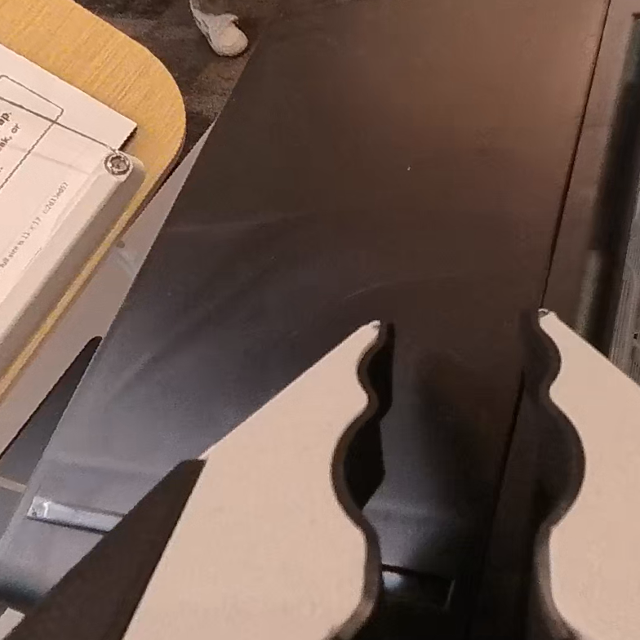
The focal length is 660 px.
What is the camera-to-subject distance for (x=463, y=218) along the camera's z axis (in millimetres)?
174

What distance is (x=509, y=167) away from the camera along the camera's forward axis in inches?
6.91

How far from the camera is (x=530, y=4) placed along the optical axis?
20.9 cm

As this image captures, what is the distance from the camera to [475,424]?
0.458 feet

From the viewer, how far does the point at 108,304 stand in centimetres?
65.0

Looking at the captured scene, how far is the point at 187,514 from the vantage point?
0.09m
